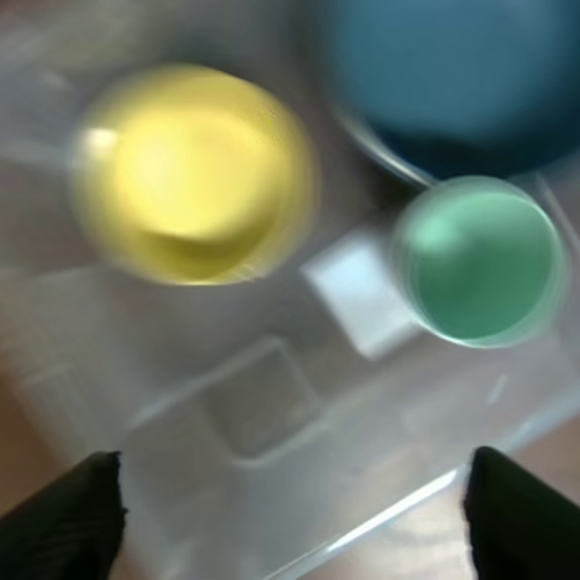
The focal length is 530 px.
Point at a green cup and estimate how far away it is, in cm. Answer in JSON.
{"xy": [480, 265], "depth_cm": 29.8}
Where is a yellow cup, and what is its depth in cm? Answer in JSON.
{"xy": [194, 195], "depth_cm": 32.4}
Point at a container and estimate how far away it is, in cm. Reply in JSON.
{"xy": [287, 435], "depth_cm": 37.0}
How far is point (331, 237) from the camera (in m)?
0.364
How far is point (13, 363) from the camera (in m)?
0.376
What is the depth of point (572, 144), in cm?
28.3
